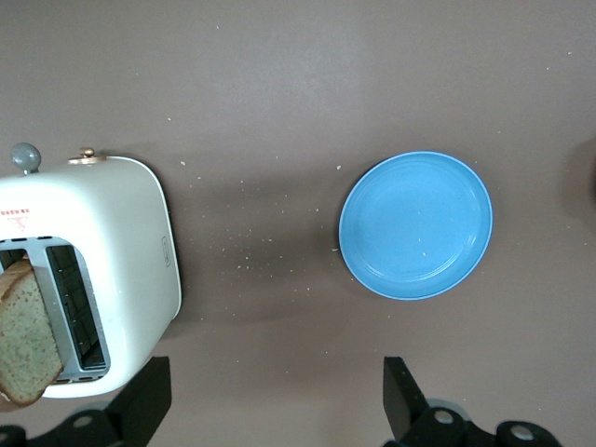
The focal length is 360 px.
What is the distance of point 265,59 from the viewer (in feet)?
1.394

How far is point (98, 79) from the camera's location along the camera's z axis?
16.79 inches

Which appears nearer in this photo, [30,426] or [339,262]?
[339,262]

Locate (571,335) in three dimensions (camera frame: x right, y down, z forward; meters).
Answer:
(0.406, 0.163, 0.537)

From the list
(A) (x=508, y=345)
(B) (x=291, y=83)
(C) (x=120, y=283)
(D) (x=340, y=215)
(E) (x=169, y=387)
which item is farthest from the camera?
(A) (x=508, y=345)

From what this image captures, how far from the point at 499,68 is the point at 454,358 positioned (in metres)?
0.406

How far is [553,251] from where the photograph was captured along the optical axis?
50.0cm

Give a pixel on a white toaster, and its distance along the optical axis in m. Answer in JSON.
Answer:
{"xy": [102, 279], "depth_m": 0.325}

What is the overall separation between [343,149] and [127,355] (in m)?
0.333

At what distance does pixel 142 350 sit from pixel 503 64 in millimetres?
526

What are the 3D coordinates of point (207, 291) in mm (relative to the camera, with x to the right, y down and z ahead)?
(-131, 90, 506)

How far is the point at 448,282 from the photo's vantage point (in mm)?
490

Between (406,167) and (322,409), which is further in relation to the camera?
(322,409)

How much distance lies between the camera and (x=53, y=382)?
0.349 metres

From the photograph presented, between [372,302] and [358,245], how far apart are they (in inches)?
3.66

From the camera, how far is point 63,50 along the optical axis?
417 mm

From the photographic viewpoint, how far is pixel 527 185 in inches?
18.66

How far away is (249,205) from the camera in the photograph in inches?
18.62
